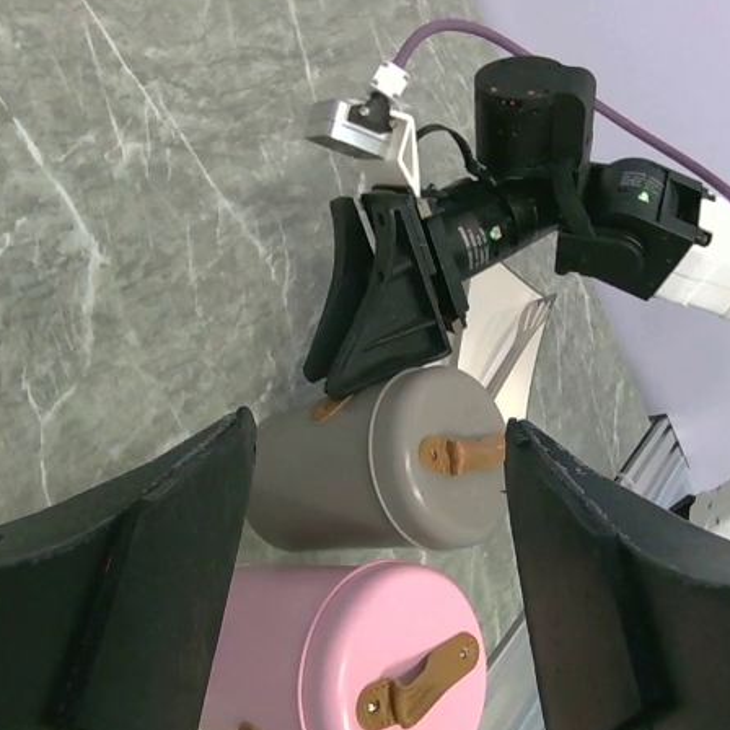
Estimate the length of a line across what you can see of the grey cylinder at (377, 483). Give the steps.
Real size ≈ 9.3 cm
Edge pixels: (377, 386), (377, 546)
Size in the image = 546 - 386 = 160 px
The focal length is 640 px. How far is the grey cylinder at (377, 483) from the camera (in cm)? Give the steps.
Distance from the camera = focal length · real size / size in the image = 640 · 9.3 / 160 = 37.2 cm
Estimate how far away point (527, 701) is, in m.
0.595
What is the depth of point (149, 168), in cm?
45.2
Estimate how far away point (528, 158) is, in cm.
39.2
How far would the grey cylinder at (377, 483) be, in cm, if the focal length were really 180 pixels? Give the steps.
Distance from the camera = focal length · real size / size in the image = 180 · 9.3 / 160 = 10.5 cm
